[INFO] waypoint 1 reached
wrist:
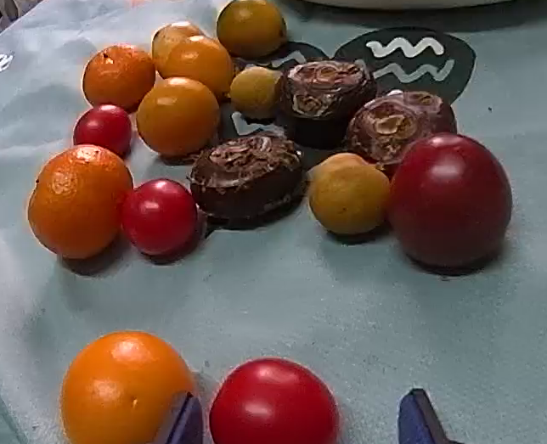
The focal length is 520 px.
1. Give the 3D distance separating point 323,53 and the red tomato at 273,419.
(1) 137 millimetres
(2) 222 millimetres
(2)
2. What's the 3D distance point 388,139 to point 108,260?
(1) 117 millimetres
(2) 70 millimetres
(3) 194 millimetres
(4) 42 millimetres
(1)
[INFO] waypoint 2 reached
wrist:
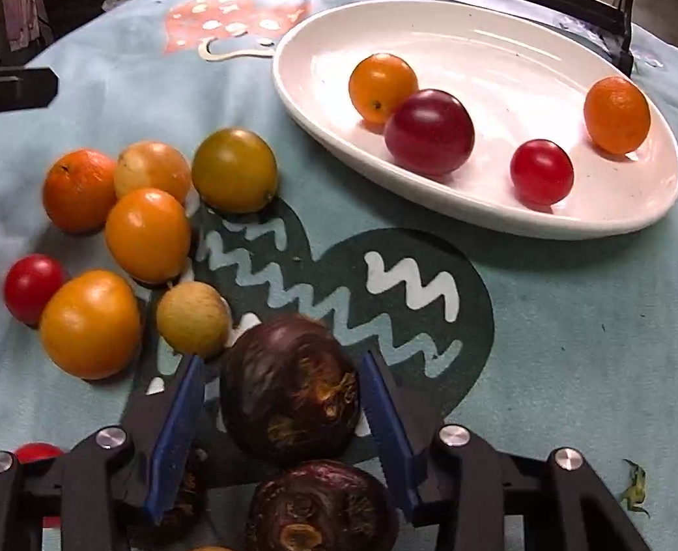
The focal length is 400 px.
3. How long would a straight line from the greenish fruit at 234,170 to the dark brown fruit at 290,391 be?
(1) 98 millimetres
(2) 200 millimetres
(1)
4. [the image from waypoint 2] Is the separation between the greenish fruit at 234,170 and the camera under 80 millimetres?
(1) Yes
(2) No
(2)
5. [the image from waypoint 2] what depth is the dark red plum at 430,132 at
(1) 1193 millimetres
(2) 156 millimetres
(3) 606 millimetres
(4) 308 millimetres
(2)
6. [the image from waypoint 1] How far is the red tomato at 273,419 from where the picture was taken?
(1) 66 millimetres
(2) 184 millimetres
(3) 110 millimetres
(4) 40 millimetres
(3)
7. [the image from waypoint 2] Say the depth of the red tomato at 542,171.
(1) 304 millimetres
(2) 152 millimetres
(2)
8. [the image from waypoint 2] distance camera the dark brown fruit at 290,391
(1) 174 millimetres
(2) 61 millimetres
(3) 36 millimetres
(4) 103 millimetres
(4)
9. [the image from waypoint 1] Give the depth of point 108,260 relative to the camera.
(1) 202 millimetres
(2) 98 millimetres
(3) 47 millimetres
(1)
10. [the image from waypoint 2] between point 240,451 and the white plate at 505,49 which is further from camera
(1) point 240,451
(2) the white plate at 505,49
(2)
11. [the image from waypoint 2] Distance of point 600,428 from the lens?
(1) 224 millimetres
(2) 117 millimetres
(2)
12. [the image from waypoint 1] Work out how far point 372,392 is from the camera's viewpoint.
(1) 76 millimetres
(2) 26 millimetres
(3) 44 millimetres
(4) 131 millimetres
(4)
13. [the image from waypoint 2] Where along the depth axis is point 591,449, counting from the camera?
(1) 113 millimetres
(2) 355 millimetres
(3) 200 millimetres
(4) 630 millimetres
(1)
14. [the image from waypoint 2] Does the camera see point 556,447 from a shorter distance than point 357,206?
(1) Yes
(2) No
(1)
